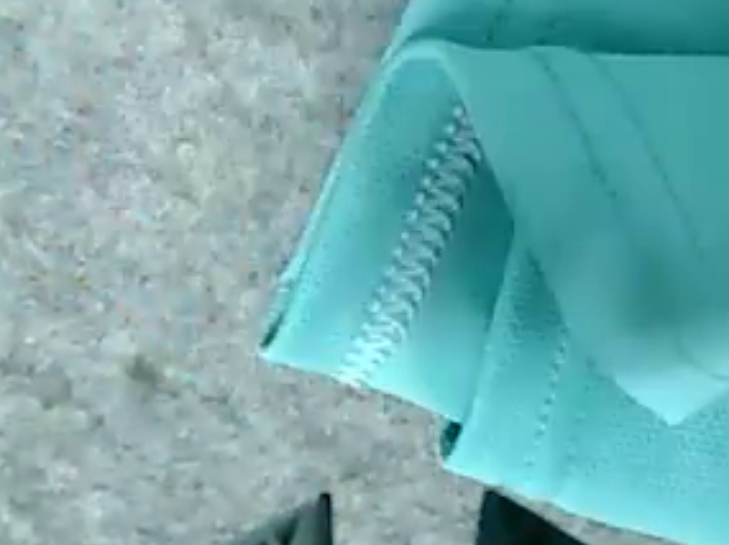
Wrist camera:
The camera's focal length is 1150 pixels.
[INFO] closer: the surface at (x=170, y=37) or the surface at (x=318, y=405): surface at (x=170, y=37)
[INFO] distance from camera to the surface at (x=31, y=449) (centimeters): 16.9
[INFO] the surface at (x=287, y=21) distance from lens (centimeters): 14.1
